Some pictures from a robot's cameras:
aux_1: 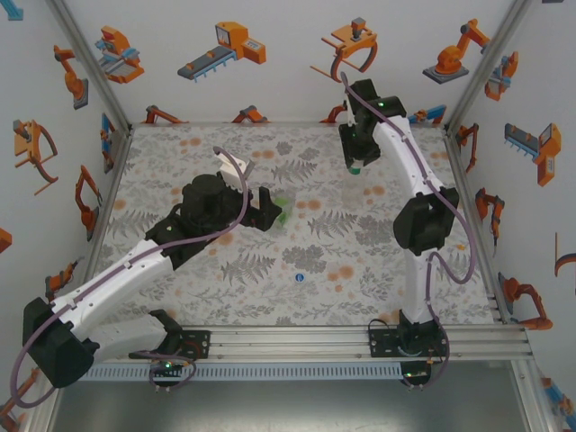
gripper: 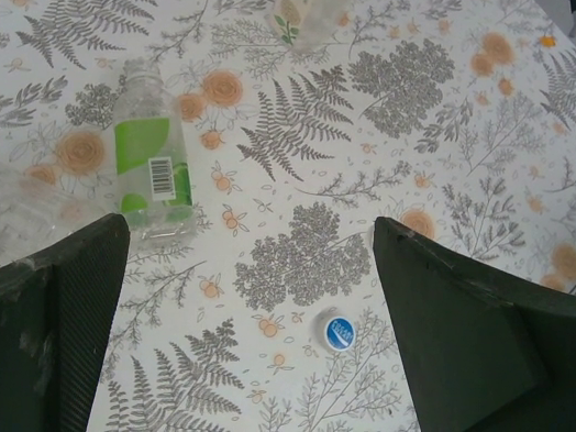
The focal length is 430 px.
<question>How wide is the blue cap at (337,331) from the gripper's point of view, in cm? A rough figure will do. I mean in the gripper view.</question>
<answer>3cm.</answer>
